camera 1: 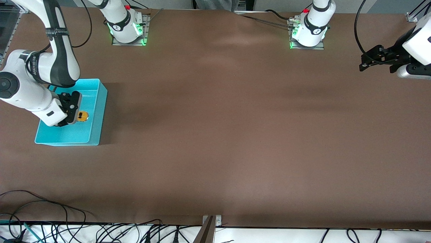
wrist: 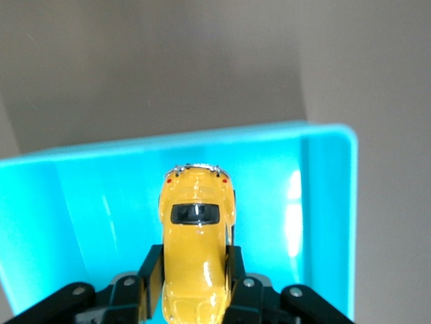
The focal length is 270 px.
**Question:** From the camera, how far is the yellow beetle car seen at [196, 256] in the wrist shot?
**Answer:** Around 5.4 in

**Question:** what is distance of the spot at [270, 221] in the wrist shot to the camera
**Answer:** Around 12.5 in

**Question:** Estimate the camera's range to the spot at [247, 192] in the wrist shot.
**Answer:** Around 12.2 in

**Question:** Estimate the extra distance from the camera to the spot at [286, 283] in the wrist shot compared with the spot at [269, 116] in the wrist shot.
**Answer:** Around 2.2 in

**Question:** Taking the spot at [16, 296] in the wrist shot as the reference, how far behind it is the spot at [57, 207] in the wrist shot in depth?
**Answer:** Around 2.5 in

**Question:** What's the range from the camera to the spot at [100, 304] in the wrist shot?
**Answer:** Around 4.3 in

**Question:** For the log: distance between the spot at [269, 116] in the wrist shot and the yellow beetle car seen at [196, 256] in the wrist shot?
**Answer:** Around 7.4 in

